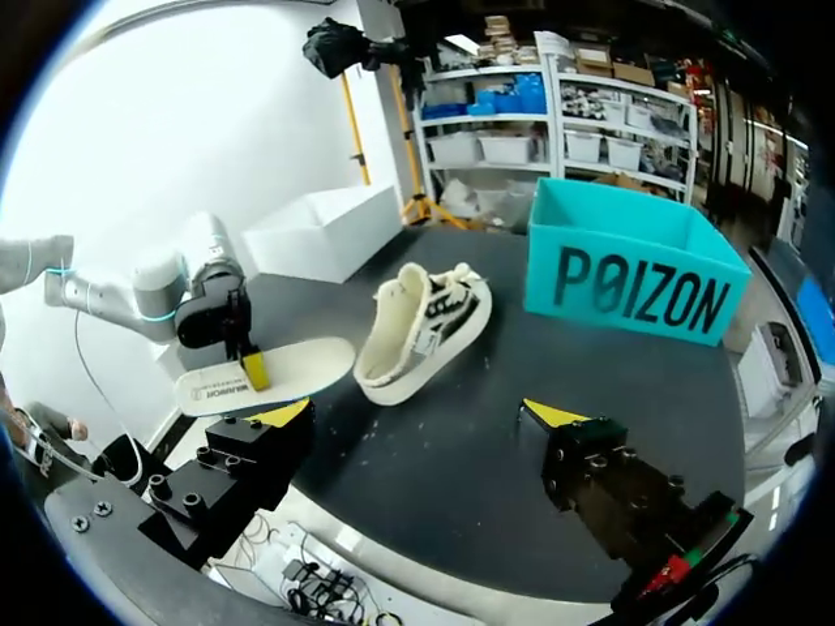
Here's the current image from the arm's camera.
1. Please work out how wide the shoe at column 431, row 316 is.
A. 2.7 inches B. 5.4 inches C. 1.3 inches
B
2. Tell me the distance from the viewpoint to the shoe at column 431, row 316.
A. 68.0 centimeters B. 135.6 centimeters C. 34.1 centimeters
C
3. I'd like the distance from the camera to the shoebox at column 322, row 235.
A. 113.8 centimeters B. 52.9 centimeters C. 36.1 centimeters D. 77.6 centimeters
B
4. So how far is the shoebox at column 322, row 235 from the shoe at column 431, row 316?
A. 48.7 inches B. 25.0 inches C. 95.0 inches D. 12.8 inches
D
